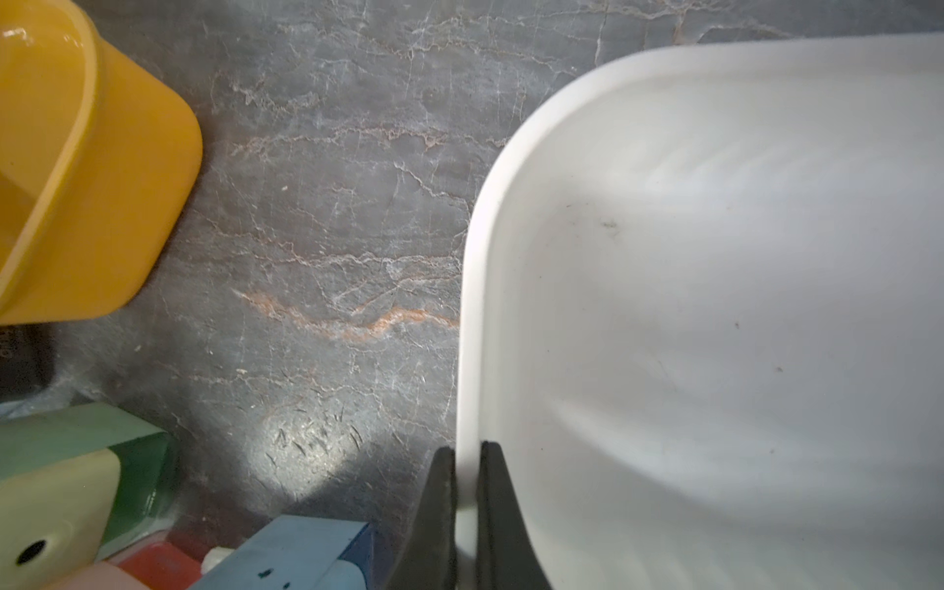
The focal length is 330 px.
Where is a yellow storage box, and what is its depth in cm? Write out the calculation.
Pixel: (100, 132)
Endpoints: (101, 39), (101, 314)
Span in the image = 314 - 39 = 275 px
Real span ≈ 13.8 cm
Distance = focal length × real span / span in the image = 330 × 13.8 / 275 = 16.6 cm
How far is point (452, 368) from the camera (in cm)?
17.0
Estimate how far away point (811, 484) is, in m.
0.13
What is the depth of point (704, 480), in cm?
13.4
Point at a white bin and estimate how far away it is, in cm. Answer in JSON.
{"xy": [703, 345], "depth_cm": 13.3}
